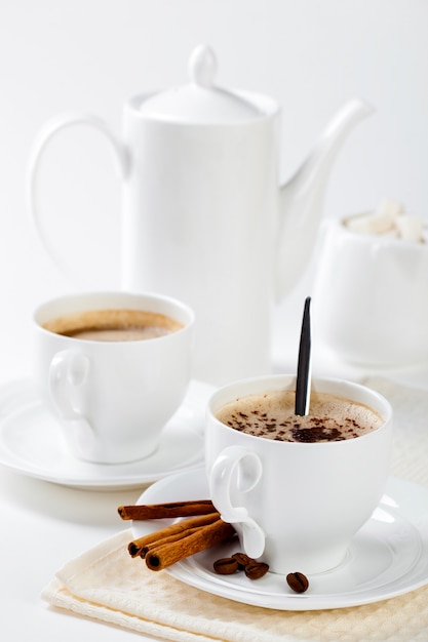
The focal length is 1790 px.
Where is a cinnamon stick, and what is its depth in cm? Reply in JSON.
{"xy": [166, 510], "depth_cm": 86.3}
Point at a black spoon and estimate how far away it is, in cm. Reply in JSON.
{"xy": [304, 364], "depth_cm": 86.4}
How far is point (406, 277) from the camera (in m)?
1.120
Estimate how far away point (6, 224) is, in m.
1.446
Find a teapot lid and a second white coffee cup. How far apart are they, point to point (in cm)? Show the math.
Teapot lid: at (200, 97), depth ≈ 108.7 cm
Second white coffee cup: at (113, 376), depth ≈ 93.0 cm
Difference in the image plane ≈ 17.1 cm
Depth difference = 108.7 - 93.0 = 15.7 cm
Distance = √(difference in the image plane² + depth difference²) = √(17.1² + 15.7²) = 23.2 cm
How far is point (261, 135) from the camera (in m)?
1.078
